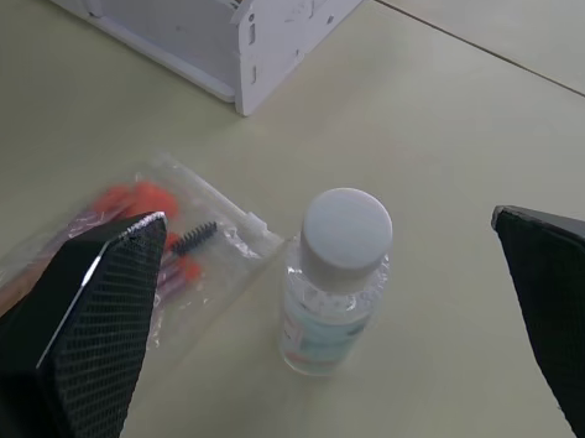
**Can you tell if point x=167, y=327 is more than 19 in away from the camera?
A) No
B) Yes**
A

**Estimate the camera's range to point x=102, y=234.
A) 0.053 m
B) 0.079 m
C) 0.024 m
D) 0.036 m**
B

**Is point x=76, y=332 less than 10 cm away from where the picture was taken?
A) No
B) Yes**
B

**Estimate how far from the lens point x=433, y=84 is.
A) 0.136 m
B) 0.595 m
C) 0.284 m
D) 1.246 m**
C

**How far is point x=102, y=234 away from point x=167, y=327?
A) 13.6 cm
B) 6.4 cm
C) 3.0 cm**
A

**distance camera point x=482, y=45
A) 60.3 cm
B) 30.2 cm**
B

